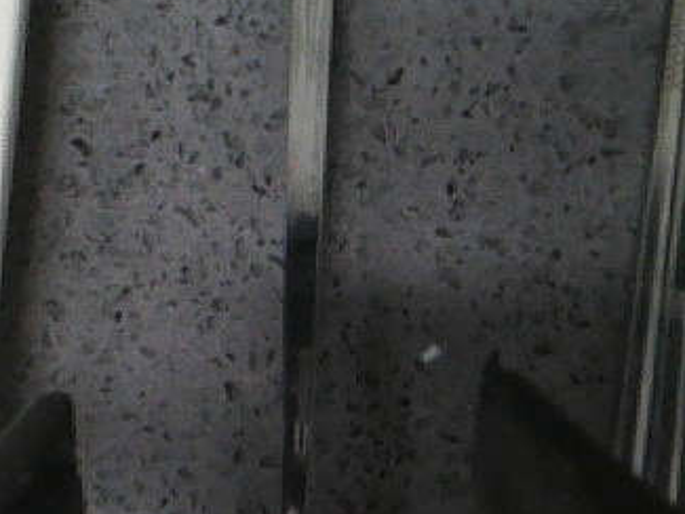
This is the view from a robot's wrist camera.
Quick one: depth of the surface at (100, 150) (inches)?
7.7 inches.
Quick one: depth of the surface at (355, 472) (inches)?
7.5 inches.
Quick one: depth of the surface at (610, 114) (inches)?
7.7 inches.
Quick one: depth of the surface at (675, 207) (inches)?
7.6 inches.
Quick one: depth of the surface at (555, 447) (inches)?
3.9 inches.
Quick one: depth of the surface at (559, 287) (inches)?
7.6 inches.
